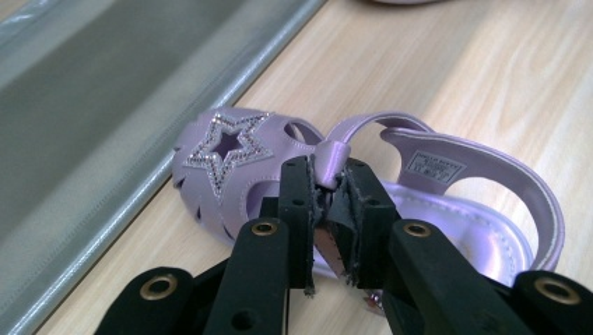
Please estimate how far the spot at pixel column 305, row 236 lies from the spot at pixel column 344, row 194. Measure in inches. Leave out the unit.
0.9
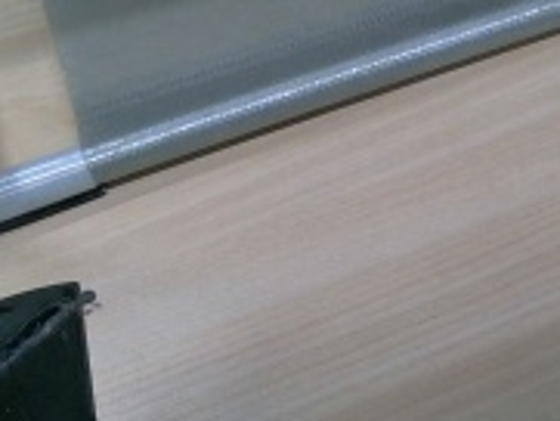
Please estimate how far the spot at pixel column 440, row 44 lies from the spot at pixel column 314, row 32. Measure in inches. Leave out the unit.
1.5
